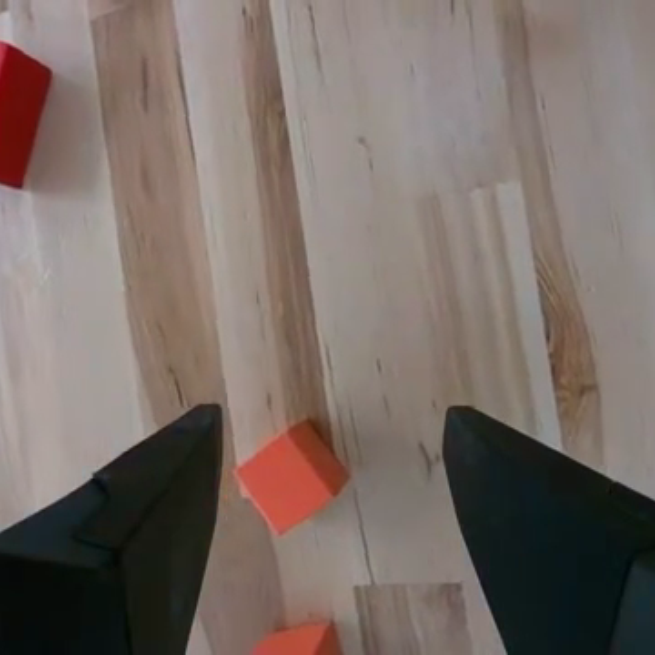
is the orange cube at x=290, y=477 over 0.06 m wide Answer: No
